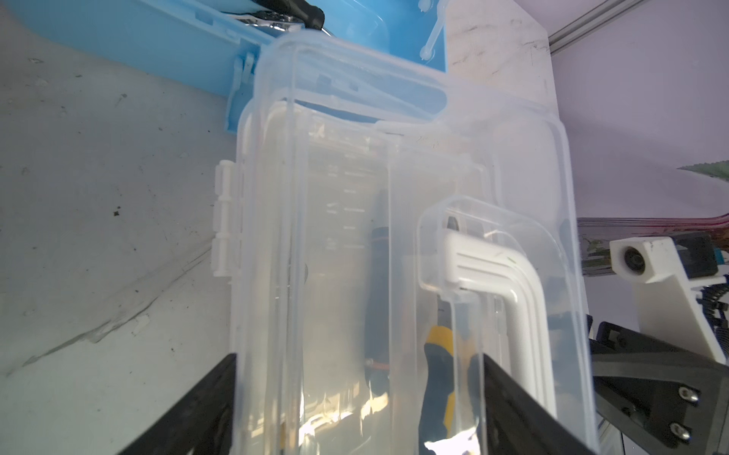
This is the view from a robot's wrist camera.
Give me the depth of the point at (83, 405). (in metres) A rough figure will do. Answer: Around 0.13 metres
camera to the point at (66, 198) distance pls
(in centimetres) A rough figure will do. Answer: Around 14 centimetres
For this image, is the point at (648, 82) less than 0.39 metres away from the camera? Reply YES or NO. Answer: NO
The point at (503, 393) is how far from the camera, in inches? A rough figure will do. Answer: Around 3 inches
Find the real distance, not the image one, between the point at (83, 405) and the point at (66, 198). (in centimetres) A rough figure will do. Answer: Around 10 centimetres
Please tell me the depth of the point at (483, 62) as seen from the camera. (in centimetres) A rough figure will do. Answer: Around 40 centimetres
